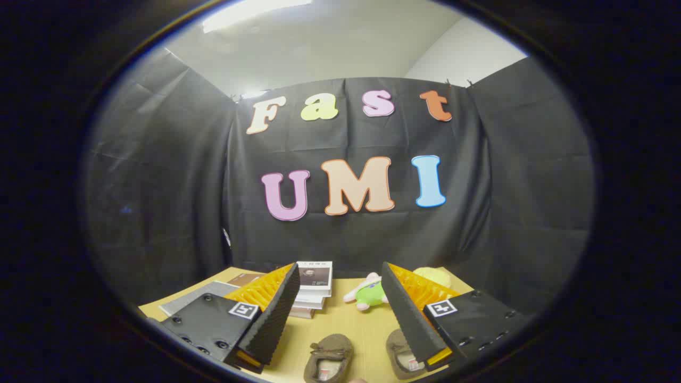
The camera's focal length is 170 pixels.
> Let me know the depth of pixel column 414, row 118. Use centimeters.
About 91.6 cm.
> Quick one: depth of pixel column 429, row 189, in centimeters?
About 88.2 cm.
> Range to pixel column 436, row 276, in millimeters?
About 513 mm.
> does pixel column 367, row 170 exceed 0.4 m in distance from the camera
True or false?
True.
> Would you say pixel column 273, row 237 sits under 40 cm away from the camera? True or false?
False.
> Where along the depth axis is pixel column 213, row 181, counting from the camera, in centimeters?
About 87.7 cm.
